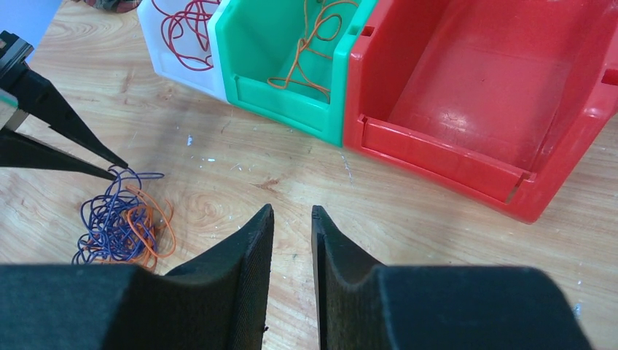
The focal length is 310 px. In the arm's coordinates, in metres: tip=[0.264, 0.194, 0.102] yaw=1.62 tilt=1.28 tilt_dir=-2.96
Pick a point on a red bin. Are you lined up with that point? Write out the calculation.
Red bin: at (482, 98)
Going straight down, the gripper lands at: (348, 243)
Offset right in the image ≈ 0.104 m
Offset up in the image ≈ 0.093 m
Image right, in the arm's axes = (cos(yaw), sin(yaw)) = (cos(1.62), sin(1.62)) = (-0.049, 0.999)
Image up, in the arm's axes = (-sin(yaw), cos(yaw)) = (-0.999, -0.049)
Move = offset right × image right + offset up × image up = 0.104 × (-0.049, 0.999) + 0.093 × (-0.999, -0.049) = (-0.098, 0.099) m
Target = tip + move = (0.264, 0.194) + (-0.098, 0.099) = (0.166, 0.293) m
Length of the move = √((-0.098)² + 0.099²) = 0.139 m
Lined up (within 0.02 m)? 0.139 ≥ 0.02, so no
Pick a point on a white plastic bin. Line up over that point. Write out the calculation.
White plastic bin: at (205, 80)
Going straight down, the gripper lands at: (348, 243)
Offset right in the image ≈ -0.116 m
Offset up in the image ≈ 0.149 m
Image right, in the arm's axes = (cos(yaw), sin(yaw)) = (cos(1.62), sin(1.62)) = (-0.049, 0.999)
Image up, in the arm's axes = (-sin(yaw), cos(yaw)) = (-0.999, -0.049)
Move = offset right × image right + offset up × image up = -0.116 × (-0.049, 0.999) + 0.149 × (-0.999, -0.049) = (-0.143, -0.123) m
Target = tip + move = (0.264, 0.194) + (-0.143, -0.123) = (0.121, 0.071) m
Length of the move = √((-0.143)² + (-0.123)²) = 0.189 m
Lined up before the move (within 0.02 m)? 0.189 ≥ 0.02, so no
